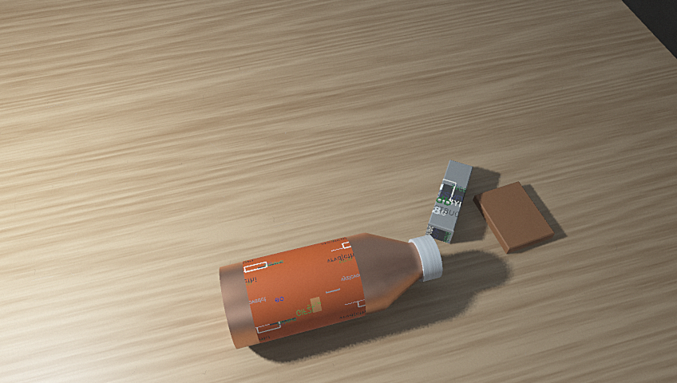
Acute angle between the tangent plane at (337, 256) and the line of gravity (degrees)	81
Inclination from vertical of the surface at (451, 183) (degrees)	90
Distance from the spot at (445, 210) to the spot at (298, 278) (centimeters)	13
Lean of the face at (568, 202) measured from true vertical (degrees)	90
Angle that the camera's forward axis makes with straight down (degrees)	35
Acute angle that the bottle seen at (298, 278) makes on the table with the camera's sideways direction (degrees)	15
